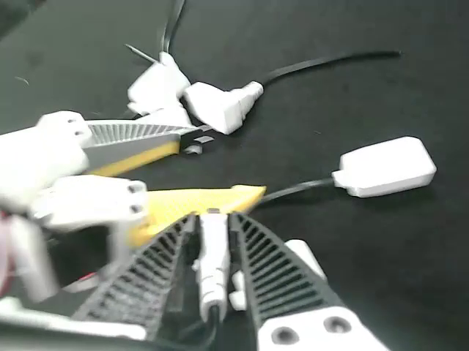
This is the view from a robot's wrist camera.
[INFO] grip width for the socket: 34 mm
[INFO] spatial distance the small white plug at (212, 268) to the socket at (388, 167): 156 mm
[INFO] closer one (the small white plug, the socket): the small white plug
